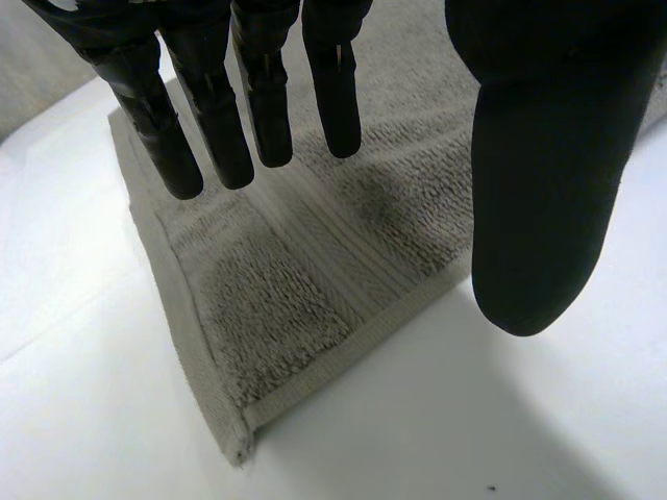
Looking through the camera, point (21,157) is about 50.4 cm away.
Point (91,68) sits 62.1 cm from the camera.
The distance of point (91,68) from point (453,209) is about 66.8 cm.
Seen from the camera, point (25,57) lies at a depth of 58.3 cm.
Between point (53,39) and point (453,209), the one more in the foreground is point (453,209).
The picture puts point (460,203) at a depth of 18.0 cm.
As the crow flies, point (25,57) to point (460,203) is 69.2 cm.
